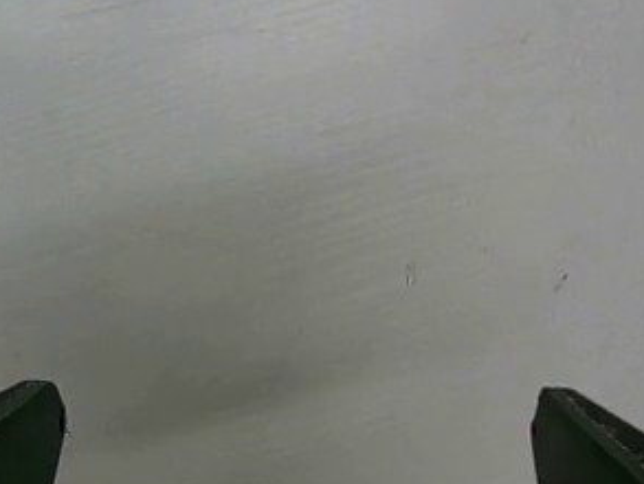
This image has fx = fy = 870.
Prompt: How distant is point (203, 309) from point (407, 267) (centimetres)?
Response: Approximately 6 centimetres.

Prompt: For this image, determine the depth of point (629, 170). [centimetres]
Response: It's roughly 28 centimetres from the lens.

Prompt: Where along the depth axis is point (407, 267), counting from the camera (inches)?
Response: I'd say 11 inches.

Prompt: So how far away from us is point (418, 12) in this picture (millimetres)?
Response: 249 millimetres.

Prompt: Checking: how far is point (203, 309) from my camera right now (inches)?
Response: 10 inches or so.

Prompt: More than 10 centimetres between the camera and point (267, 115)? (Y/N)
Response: Y

